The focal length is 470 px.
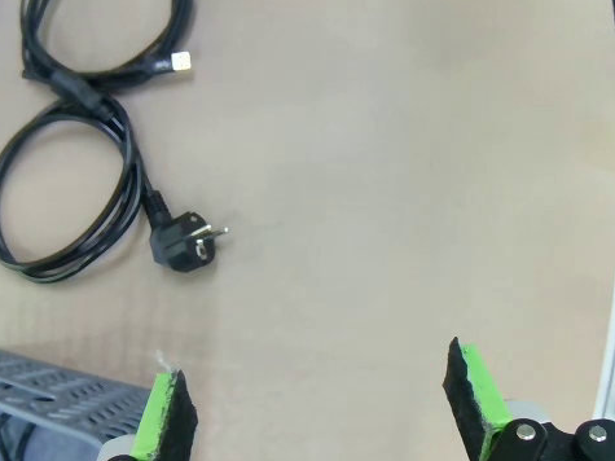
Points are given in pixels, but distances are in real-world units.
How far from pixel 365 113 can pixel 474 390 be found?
25.1 centimetres

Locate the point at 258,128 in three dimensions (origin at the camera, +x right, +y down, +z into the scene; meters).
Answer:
(-0.036, -0.073, 0.333)

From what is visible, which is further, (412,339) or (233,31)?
(233,31)

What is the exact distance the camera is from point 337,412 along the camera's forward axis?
0.311 meters

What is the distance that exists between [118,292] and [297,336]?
0.451 ft

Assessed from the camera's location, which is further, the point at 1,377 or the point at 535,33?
the point at 535,33

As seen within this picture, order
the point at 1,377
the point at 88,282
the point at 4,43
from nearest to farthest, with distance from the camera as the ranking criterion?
the point at 1,377
the point at 88,282
the point at 4,43

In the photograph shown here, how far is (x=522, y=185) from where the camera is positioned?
0.316m

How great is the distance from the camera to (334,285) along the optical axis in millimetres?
319

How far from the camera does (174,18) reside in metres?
0.333

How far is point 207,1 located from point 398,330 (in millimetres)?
294

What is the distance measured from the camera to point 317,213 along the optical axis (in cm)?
32.4

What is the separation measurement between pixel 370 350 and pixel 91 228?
21.8 cm

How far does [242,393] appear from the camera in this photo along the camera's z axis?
12.48 inches

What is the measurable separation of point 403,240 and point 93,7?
0.330 meters

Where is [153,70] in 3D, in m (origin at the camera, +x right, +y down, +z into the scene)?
(-0.116, -0.120, 0.327)

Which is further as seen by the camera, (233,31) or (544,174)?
(233,31)

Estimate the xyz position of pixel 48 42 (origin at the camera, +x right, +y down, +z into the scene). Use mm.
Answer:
(-233, -171, 355)

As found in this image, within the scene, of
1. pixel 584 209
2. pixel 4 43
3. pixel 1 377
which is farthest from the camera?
pixel 4 43

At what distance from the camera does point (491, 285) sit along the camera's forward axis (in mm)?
311

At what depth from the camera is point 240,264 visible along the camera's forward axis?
0.325 metres

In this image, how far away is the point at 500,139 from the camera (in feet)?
1.049

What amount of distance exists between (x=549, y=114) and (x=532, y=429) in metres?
0.299
